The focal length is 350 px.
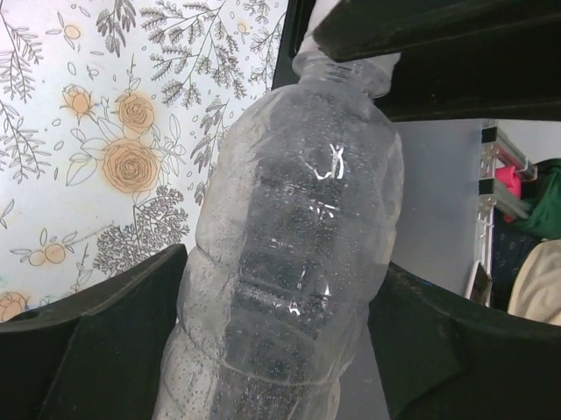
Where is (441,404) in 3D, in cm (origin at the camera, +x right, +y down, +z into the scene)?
(4.0, 4.5, 8.0)

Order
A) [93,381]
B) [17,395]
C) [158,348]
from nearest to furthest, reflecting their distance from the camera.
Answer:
[17,395]
[93,381]
[158,348]

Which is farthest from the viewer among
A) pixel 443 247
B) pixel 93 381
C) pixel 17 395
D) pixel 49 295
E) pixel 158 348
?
pixel 443 247

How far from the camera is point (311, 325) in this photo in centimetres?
8.6

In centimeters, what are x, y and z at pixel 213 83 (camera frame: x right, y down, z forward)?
(-5.3, -11.4, 30.0)

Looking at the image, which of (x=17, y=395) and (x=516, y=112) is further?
(x=516, y=112)

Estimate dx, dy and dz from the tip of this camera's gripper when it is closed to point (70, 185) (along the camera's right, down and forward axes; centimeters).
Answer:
(-13.5, -3.6, 7.9)

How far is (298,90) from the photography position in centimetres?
9.6

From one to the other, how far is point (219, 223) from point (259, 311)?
0.082 feet

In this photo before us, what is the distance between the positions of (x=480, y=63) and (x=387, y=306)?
8.0cm

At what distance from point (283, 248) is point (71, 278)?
0.657ft

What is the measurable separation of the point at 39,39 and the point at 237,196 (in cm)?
22.2

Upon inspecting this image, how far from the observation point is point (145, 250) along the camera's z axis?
0.846 feet

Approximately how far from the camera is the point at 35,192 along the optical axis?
0.711ft

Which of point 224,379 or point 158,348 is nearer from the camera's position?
point 224,379

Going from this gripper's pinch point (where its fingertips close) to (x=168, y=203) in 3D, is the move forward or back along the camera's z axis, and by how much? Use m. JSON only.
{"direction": "forward", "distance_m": 0.121}

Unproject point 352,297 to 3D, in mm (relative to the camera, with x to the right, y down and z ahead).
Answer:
(21, 22, 90)

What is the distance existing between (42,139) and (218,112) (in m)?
0.137

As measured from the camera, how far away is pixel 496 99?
0.098 metres

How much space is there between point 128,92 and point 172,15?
0.080 meters

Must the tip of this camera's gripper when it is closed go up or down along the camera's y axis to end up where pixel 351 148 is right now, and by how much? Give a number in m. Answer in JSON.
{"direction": "up", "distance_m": 0.035}

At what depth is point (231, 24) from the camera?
1.033 feet

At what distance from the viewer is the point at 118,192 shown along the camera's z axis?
0.814 feet

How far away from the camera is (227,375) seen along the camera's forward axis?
0.286 ft

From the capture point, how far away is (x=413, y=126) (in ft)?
1.676

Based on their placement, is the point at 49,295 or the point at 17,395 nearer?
the point at 17,395

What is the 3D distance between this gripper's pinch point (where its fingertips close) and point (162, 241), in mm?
145
